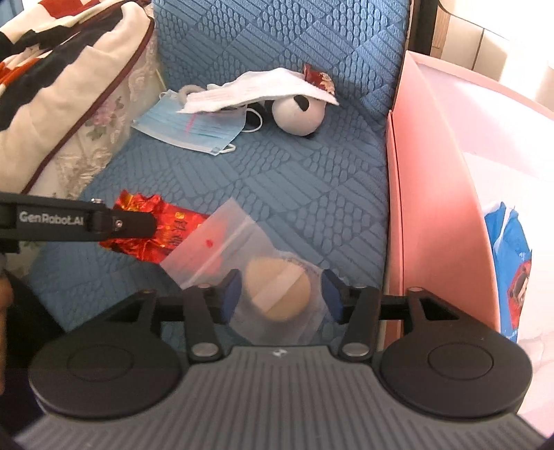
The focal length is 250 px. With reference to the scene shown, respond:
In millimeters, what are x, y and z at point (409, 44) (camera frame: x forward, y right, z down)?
(219, 144, -192)

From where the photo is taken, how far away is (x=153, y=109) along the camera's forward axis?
1.128ft

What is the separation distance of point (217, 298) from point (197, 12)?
36.8 cm

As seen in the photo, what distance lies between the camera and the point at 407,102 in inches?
8.42

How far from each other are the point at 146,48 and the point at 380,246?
406 millimetres

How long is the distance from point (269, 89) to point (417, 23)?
0.633 feet

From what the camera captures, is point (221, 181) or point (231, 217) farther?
point (221, 181)

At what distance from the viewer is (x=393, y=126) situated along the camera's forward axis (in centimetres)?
26.7

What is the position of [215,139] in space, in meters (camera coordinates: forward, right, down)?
(0.300, -0.084, -0.091)

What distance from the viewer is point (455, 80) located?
213 millimetres

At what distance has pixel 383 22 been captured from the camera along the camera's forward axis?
211 millimetres

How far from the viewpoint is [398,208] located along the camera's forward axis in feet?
0.67

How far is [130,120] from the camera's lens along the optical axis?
307 millimetres

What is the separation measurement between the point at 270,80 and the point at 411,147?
7.10 inches

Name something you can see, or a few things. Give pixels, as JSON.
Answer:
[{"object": "clear zip bag", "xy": [242, 249]}, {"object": "blue bag", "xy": [509, 249]}, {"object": "round tan puff", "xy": [277, 294]}]

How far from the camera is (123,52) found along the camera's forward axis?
0.820 feet

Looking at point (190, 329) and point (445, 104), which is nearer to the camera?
point (190, 329)
